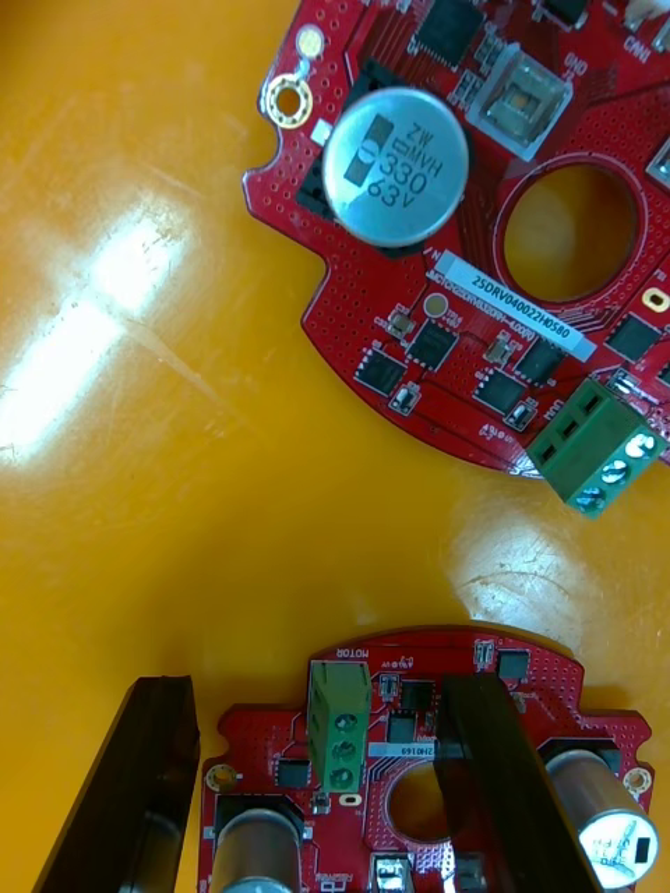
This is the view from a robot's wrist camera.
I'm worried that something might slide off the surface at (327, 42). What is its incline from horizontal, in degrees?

8

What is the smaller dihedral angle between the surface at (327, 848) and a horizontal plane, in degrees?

9

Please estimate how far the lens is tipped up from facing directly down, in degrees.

20

